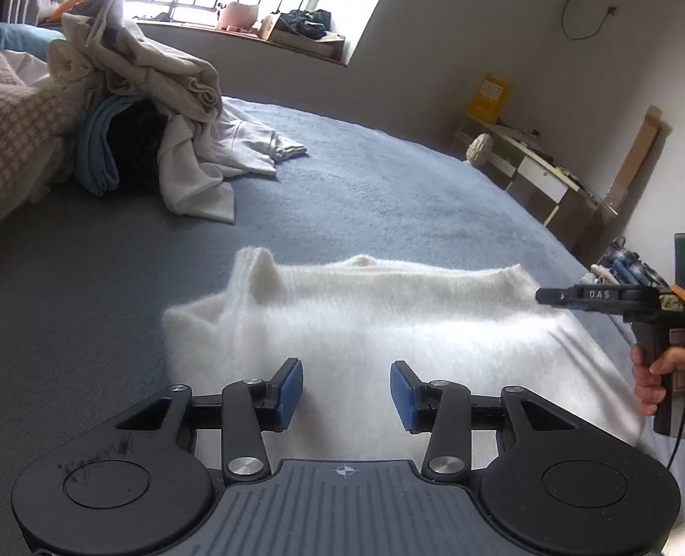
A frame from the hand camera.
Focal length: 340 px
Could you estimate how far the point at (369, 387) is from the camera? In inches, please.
7.2 inches
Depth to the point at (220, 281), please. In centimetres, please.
24.9 centimetres
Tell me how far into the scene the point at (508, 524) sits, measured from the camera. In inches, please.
1.7 inches
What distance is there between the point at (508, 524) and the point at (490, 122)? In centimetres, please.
195.1 centimetres
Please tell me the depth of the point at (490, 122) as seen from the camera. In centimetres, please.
159.4 centimetres
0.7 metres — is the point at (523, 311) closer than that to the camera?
Yes
